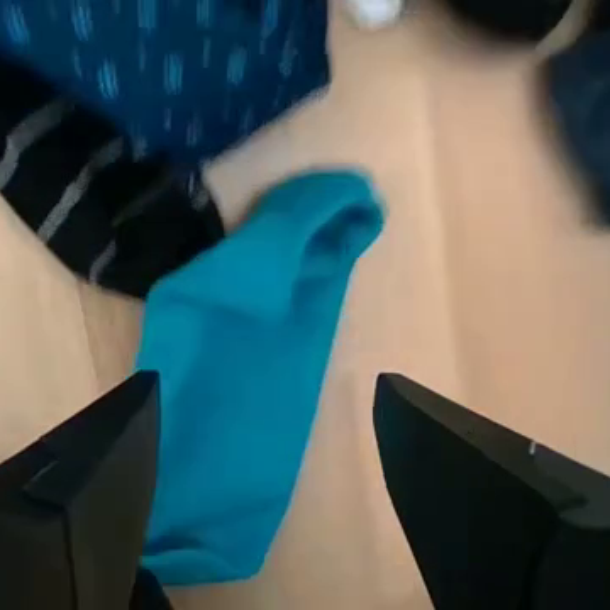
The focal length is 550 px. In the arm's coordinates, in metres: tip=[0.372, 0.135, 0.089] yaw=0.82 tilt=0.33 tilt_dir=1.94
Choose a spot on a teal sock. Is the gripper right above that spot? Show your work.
Teal sock: at (249, 399)
Spot straight below the gripper: (223, 347)
Error right in the picture ≈ 0.010 m
Error up in the picture ≈ -0.018 m
Picture right, in the arm's axes = (cos(yaw), sin(yaw)) = (cos(0.82), sin(0.82)) = (0.682, 0.731)
Picture up, in the arm's axes = (-sin(yaw), cos(yaw)) = (-0.731, 0.682)
Move = error right × picture right + error up × picture up = 0.010 × (0.682, 0.731) + (-0.018) × (-0.731, 0.682) = (0.020, -0.005) m
Target = tip + move = (0.372, 0.135) + (0.020, -0.005) = (0.392, 0.130) m
Distance to move = √(0.020² + (-0.005)²) = 0.021 m
Lined up (within 0.02 m)? 0.021 ≥ 0.02, so no
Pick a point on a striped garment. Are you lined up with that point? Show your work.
Striped garment: at (63, 178)
Spot straight below the gripper: (223, 347)
Error right in the picture ≈ -0.052 m
Error up in the picture ≈ 0.056 m
Picture right, in the arm's axes = (cos(yaw), sin(yaw)) = (cos(0.82), sin(0.82)) = (0.682, 0.731)
Picture up, in the arm's axes = (-sin(yaw), cos(yaw)) = (-0.731, 0.682)
Move = error right × picture right + error up × picture up = -0.052 × (0.682, 0.731) + 0.056 × (-0.731, 0.682) = (-0.076, 0.000) m
Target = tip + move = (0.372, 0.135) + (-0.076, 0.000) = (0.296, 0.135) m
Distance to move = √((-0.076)² + 0.000²) = 0.076 m
Lined up (within 0.02 m)? 0.076 ≥ 0.02, so no
